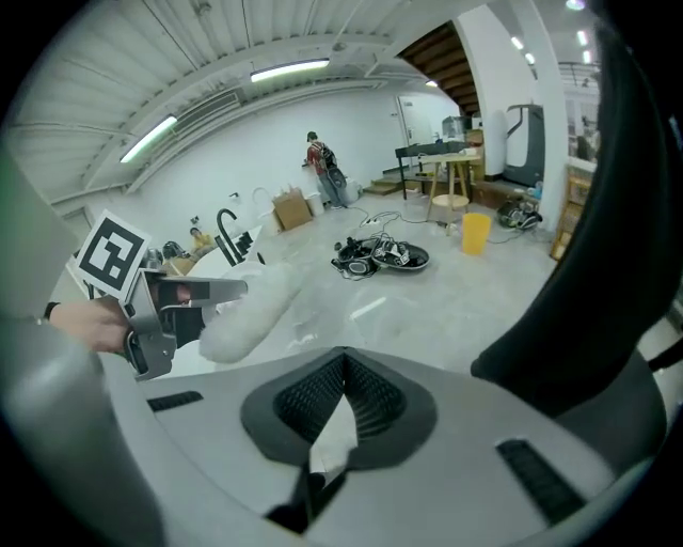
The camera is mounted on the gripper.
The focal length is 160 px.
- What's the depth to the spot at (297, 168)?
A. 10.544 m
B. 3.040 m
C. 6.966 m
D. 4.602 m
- B
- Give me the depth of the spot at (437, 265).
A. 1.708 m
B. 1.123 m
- B
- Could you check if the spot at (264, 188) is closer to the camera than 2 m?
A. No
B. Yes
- A
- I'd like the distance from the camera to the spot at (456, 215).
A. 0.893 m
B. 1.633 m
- B
